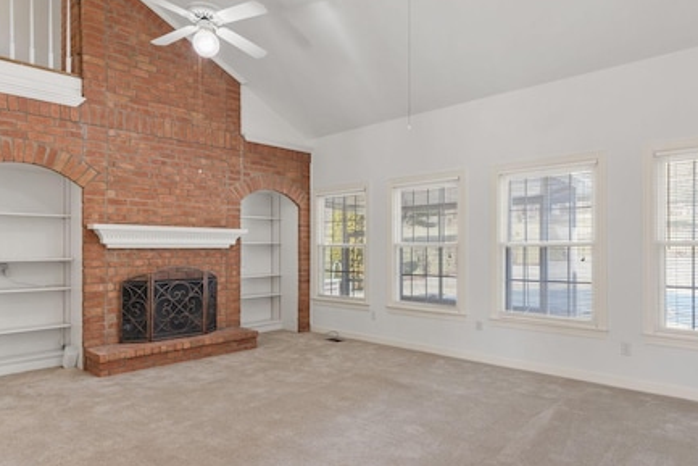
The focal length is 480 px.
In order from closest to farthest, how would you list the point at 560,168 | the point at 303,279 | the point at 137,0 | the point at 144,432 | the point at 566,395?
1. the point at 144,432
2. the point at 566,395
3. the point at 560,168
4. the point at 137,0
5. the point at 303,279

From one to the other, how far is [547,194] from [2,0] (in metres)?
6.56

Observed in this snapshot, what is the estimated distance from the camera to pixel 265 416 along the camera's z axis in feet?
11.8

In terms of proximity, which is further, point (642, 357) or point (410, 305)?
point (410, 305)

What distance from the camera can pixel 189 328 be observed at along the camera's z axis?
568 centimetres

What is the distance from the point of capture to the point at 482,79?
499cm

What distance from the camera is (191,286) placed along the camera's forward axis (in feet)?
18.9

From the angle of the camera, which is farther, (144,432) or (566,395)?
(566,395)

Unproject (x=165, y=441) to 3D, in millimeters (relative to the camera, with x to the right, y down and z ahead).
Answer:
(-1190, 1364, 3176)

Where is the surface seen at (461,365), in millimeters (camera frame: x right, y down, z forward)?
(1227, 1428, 5045)

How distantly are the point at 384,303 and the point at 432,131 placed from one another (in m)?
2.28

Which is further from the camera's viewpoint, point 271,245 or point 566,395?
point 271,245

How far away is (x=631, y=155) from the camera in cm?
417

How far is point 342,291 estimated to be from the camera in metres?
6.98

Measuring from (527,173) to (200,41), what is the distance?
3312mm

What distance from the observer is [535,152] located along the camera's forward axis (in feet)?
15.8

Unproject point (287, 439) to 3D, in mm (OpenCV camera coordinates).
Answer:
(-396, 1367, 3157)

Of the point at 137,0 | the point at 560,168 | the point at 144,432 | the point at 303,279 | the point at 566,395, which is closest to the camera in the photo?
the point at 144,432

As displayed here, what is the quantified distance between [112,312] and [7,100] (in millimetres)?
2250

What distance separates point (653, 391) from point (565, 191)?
6.59 ft

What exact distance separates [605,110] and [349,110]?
10.2 feet

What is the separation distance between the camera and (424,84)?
5.34 metres

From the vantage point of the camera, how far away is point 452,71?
503 centimetres
